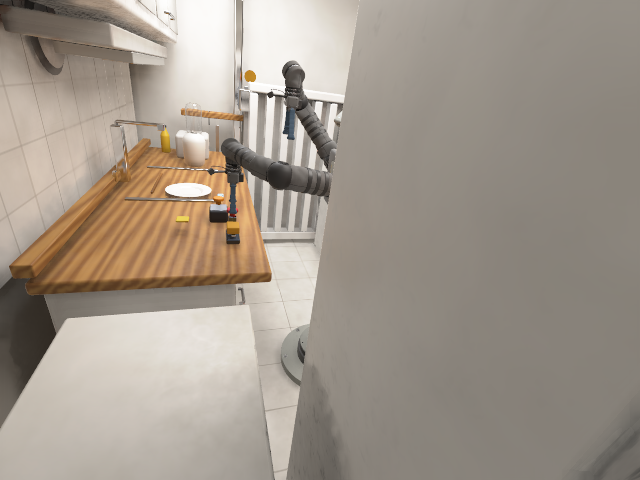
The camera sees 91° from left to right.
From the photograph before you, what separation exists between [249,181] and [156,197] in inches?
49.40

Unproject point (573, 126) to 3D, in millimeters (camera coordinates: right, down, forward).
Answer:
(197, -88, 242)

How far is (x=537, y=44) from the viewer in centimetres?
26.8

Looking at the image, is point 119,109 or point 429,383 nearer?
point 429,383

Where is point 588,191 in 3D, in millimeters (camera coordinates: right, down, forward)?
(200, -36, 232)

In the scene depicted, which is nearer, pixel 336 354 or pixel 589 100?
pixel 589 100

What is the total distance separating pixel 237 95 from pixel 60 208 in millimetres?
1846

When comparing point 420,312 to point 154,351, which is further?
point 154,351

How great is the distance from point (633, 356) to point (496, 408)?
0.142 metres

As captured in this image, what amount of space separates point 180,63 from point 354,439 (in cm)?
314.2

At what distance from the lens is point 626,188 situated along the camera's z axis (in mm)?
211

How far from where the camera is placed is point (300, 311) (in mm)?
2413

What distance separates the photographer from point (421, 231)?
424 mm

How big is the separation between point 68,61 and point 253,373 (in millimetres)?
1786

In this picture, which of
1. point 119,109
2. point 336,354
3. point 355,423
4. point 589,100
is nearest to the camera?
point 589,100

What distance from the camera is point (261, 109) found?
2792 millimetres

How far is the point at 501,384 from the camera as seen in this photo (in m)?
0.307

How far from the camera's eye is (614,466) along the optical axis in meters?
0.237

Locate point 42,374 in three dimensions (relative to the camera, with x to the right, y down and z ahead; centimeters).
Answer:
(-69.0, 33.5, 77.5)

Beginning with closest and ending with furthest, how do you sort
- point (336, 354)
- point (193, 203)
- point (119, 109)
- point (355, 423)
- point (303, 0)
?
point (355, 423), point (336, 354), point (193, 203), point (119, 109), point (303, 0)

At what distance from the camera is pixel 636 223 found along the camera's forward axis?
206mm

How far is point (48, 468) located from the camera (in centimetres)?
60.5

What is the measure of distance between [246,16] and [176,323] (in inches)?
110.51
